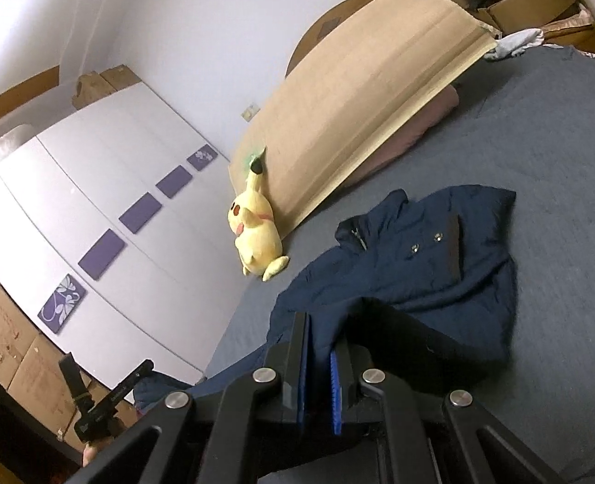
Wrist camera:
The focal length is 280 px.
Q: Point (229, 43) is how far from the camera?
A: Approx. 63.7 inches.
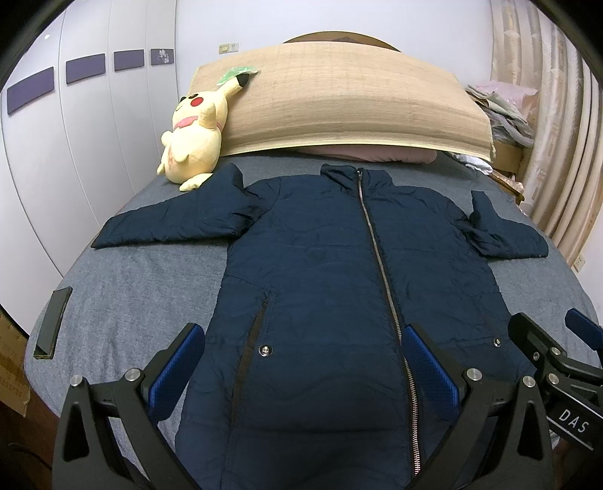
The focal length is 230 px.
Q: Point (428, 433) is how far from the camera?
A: Approx. 5.7 inches.
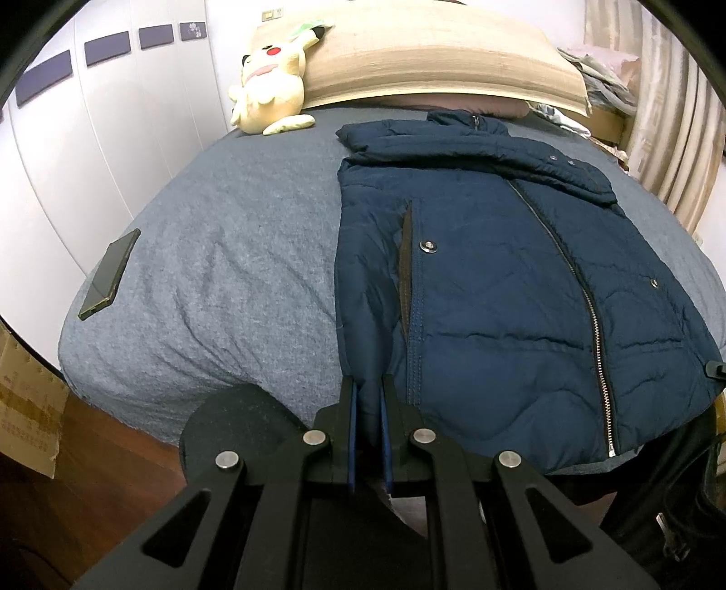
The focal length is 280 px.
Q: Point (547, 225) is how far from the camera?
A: Approx. 8.5 inches.
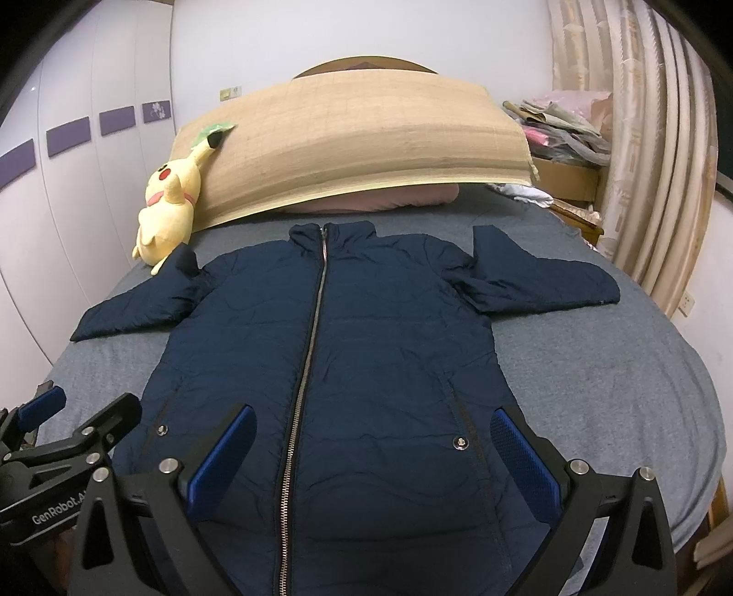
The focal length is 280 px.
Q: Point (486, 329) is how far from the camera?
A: Approx. 13.3 inches.
